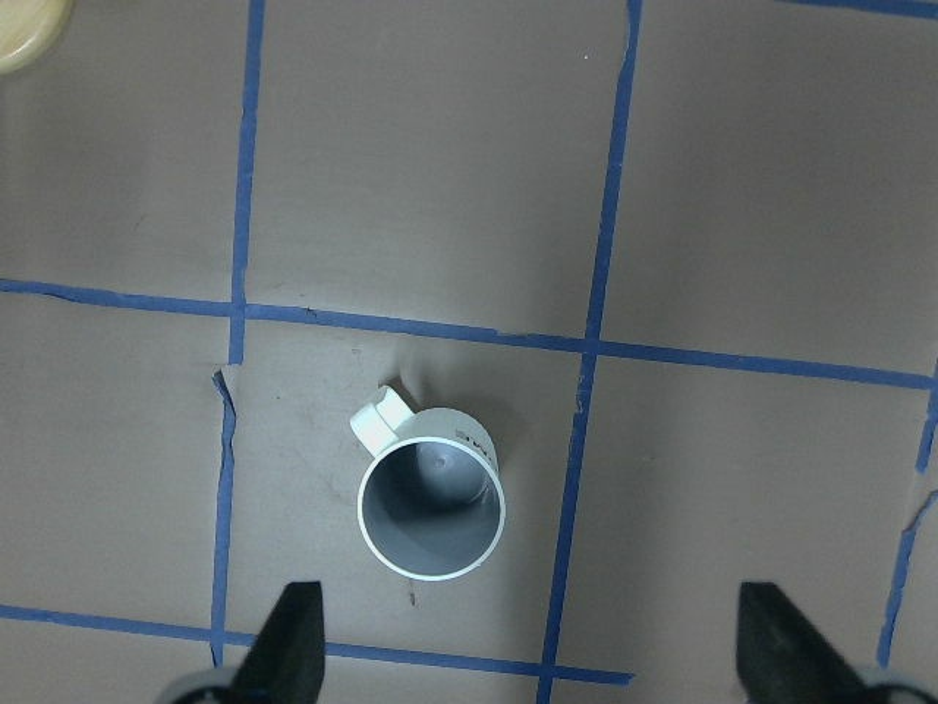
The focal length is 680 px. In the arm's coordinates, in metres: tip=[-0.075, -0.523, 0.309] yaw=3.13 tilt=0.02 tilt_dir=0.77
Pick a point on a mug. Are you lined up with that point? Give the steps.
Mug: at (431, 495)
Spot straight below the gripper: (496, 384)
Gap right in the picture: about -0.045 m
Gap up in the picture: about -0.079 m
Picture right, in the arm's axes = (cos(yaw), sin(yaw)) = (cos(3.13), sin(3.13)) = (-1.000, 0.012)
Picture up, in the arm's axes = (-sin(yaw), cos(yaw)) = (-0.012, -1.000)
Move = gap right * picture right + gap up * picture up = -0.045 * (-1.000, 0.012) + (-0.079) * (-0.012, -1.000) = (0.046, 0.078) m
New position = tip + move = (-0.075, -0.523) + (0.046, 0.078) = (-0.029, -0.445) m
Distance to move = sqrt(0.046^2 + 0.078^2) = 0.091 m
Lined up (within 0.02 m)? 0.091 >= 0.02, so no
